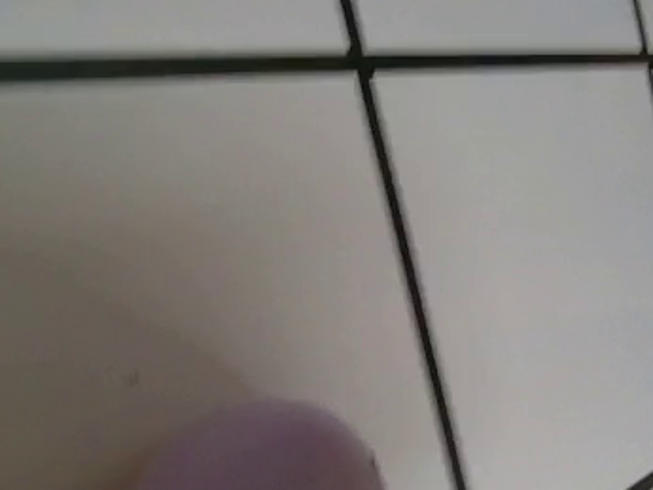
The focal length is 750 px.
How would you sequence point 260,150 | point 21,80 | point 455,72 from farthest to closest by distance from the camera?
1. point 455,72
2. point 260,150
3. point 21,80

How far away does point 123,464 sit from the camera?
9.7 centimetres

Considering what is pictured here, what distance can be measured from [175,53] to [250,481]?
2.59 inches

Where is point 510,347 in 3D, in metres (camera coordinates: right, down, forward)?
(0.037, 0.020, 0.147)

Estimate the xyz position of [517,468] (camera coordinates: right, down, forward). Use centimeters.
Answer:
(3.8, 4.4, 14.3)

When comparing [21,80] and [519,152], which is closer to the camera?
[21,80]

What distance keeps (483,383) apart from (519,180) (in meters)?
0.04

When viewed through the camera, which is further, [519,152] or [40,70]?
[519,152]

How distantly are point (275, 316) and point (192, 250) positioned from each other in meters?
0.02

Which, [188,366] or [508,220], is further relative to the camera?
[508,220]

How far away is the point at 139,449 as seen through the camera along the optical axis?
0.325 feet

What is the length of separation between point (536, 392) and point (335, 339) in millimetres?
52

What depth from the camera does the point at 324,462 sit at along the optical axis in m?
0.08

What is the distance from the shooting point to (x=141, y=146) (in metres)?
0.11

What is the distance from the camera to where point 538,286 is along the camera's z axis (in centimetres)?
15.6

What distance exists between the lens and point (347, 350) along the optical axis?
0.404 ft

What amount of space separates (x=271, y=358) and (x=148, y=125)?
0.04m

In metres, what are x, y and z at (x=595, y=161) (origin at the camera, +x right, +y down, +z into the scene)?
(0.062, -0.019, 0.176)

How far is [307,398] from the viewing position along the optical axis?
11.7 cm

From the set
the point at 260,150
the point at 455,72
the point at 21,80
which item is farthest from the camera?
the point at 455,72

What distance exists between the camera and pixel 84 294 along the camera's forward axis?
9.9 cm

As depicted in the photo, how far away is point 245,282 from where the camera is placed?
0.11 m
